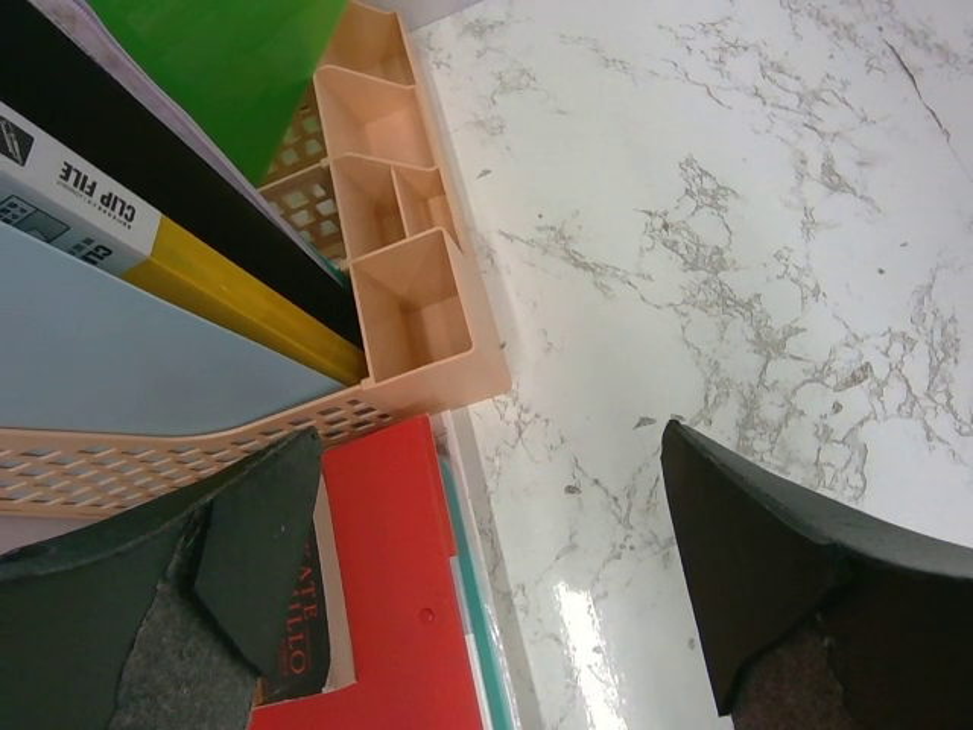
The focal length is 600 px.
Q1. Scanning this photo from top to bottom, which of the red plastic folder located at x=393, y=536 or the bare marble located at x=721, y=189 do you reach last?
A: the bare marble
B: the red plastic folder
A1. B

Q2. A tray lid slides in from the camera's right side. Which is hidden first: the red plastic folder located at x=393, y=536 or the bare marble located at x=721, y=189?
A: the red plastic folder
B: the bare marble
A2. B

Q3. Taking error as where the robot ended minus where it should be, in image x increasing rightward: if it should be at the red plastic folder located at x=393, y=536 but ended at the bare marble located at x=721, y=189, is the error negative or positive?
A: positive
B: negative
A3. A

